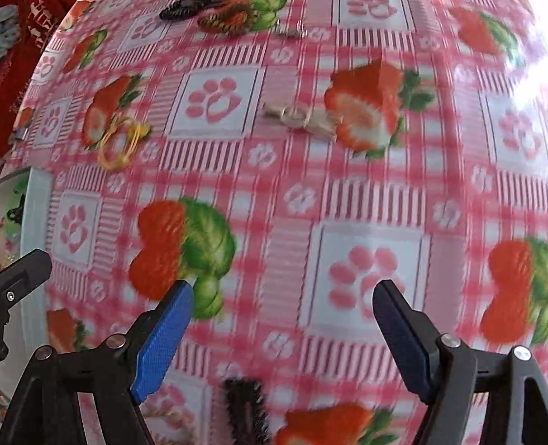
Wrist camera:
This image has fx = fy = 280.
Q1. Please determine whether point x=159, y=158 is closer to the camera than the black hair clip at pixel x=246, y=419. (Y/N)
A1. N

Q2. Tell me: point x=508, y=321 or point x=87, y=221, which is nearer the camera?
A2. point x=508, y=321

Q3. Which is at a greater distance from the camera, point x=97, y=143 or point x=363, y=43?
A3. point x=97, y=143

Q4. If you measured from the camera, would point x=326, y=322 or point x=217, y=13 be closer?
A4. point x=326, y=322

